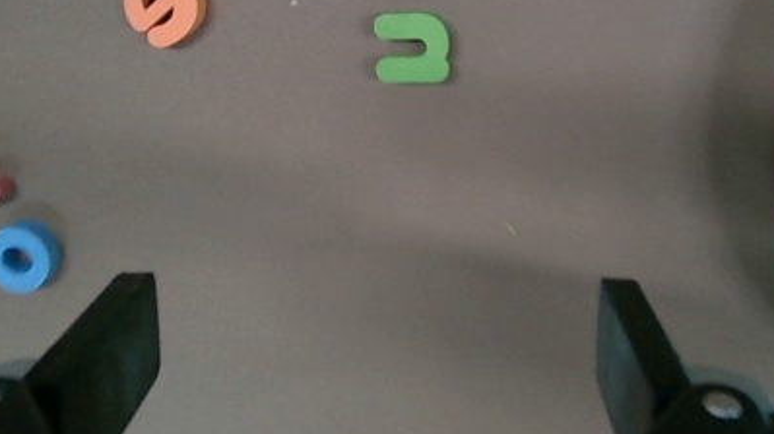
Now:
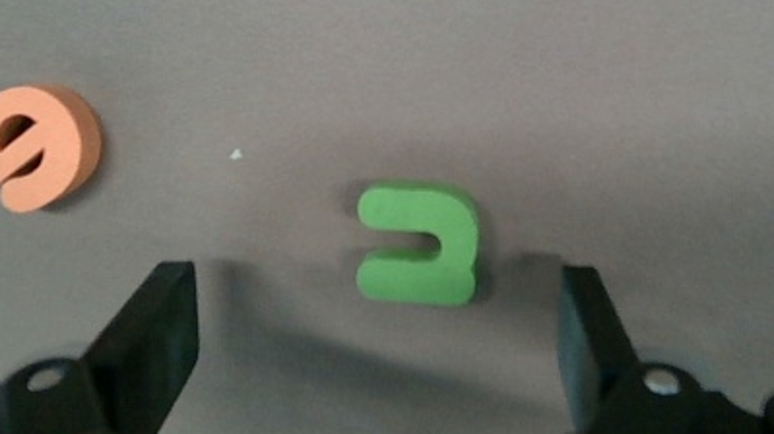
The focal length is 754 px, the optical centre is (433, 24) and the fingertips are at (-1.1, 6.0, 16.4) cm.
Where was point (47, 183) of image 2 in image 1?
[176, 28]
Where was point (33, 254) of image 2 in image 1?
[170, 76]
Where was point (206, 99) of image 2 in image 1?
out of view
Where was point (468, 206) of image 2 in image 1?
[442, 23]
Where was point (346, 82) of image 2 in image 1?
out of view
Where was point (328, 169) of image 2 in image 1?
[353, 7]
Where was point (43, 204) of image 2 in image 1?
[175, 42]
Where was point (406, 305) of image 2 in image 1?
[406, 83]
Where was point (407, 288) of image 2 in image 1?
[406, 74]
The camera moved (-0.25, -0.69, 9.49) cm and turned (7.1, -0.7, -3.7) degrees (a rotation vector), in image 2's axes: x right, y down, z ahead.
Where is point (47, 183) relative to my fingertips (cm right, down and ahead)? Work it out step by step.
Match in image 1: (176, 28)
Lens distortion: small
Corrected for the turn = (176, 28) rotated by (-7.1, 0.7, 3.7) degrees = (182, 105)
Parallax in x = 182 - 47 = 135 px
Pixels from centre = 182 - 433 = -251 px
Depth = (focal length * move right - pixels from centre * move ahead) / parallax = (754 * (-0.25) - (-251) * 9.49) / 135 = (-188.5 - (-2381.99)) / 135 = 2193.49 / 135 = 16.2 cm
Right of the camera = (x - centre x) * depth / focal length = (47 - 433) * 16.2 / 754 = -8.3 cm
Down from the camera = (y - centre y) * depth / focal length = (183 - 24) * 16.2 / 754 = 3.4 cm
From the fingertips = (right, down, depth) - fingertips = (-8.3, 3.4, 16.2) - (-1.1, 6.0, 16.4) = (-7.2, -2.6, -0.2) cm
Between the fingers? no
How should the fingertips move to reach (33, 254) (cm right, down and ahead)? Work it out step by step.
Match in image 1: (170, 76)
Lens distortion: small
Corrected for the turn = (170, 76) rotated by (-7.1, 0.7, 3.7) degrees = (171, 154)
Parallax in x = 171 - 33 = 138 px
Pixels from centre = 171 - 433 = -262 px
Depth = (focal length * move right - pixels from centre * move ahead) / parallax = (754 * (-0.25) - (-262) * 9.49) / 138 = (-188.5 - (-2486.38)) / 138 = 2297.88 / 138 = 16.7 cm
Right of the camera ≈ -9.0 cm
Down from the camera ≈ 5.2 cm
From the fingertips = (right, down, depth) - fingertips = (-9.0, 5.2, 16.7) - (-1.1, 6.0, 16.4) = (-7.9, -0.8, 0.3) cm
Between the fingers? no
